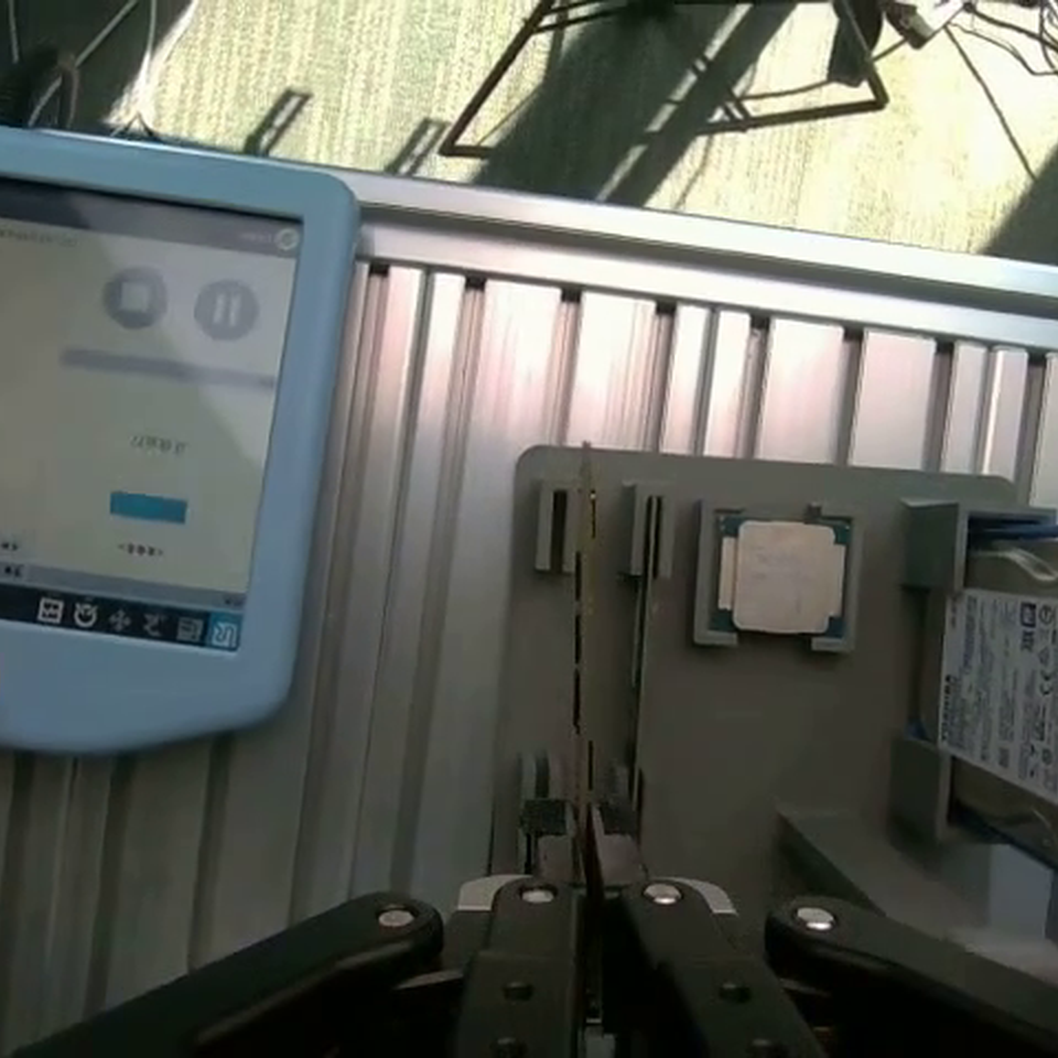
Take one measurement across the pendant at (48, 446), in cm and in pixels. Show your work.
Physical span: about 22.5 cm
Edges: (12, 747), (86, 141)
Span in the image = sqrt((86 - 12)^2 + (747 - 141)^2) = 611 px
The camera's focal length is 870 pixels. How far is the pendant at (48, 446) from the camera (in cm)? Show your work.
Distance = focal length * physical span / span in the image = 870 * 22.5 / 611 = 32.0 cm
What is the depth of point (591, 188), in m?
1.19
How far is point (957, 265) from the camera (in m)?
0.36
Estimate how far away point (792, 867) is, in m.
0.35
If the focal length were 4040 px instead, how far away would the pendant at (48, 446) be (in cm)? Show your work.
Distance = focal length * physical span / span in the image = 4040 * 22.5 / 611 = 148.8 cm
